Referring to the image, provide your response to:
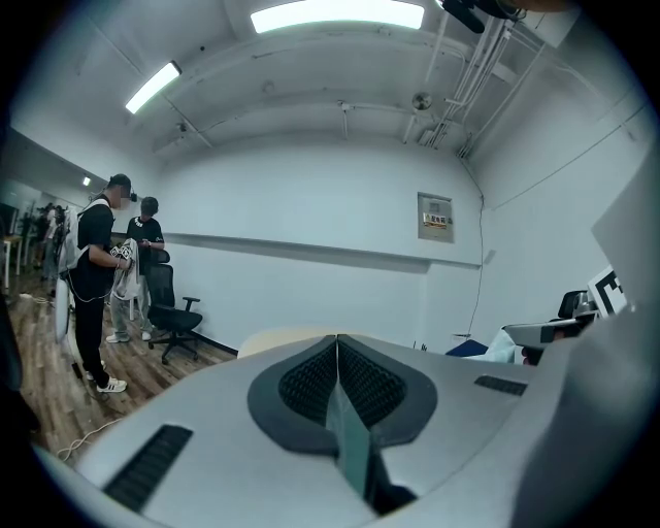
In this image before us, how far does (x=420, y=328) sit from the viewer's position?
151.6cm

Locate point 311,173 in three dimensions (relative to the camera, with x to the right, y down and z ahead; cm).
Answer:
(-23.6, -101.9, 165.4)

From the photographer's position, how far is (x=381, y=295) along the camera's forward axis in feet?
5.232

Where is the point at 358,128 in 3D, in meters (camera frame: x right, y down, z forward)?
(0.336, -1.721, 1.631)

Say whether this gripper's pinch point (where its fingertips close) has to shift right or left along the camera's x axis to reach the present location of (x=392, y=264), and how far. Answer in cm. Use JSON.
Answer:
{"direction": "right", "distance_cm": 64.4}

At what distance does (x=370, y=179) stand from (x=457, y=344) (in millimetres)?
2121

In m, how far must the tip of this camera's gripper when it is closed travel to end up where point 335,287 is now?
1.543

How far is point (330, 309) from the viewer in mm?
1613

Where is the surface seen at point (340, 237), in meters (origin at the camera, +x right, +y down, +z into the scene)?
(0.086, -0.240, 1.545)

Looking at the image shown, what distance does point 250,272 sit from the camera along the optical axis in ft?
5.645

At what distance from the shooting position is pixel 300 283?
1667 millimetres

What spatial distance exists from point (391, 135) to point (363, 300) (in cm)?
212.9

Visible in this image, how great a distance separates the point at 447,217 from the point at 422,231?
39.7 cm

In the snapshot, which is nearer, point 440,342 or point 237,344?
point 440,342

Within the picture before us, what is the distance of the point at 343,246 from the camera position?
5.028 feet

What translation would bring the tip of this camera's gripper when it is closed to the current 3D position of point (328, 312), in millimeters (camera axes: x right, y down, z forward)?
(-49, 497, 1501)

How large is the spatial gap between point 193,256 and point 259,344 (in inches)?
80.91

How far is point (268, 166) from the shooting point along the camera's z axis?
1.713 meters

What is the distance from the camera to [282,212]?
1621mm

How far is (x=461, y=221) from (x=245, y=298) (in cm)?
270.0

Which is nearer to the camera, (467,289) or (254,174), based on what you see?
(467,289)

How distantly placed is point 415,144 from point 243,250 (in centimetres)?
259.2

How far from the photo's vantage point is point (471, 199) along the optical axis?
149.1cm

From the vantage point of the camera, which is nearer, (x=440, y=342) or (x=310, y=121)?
(x=440, y=342)

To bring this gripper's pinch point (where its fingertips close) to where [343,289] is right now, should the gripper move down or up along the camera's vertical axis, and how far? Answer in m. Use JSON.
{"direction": "down", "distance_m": 0.242}
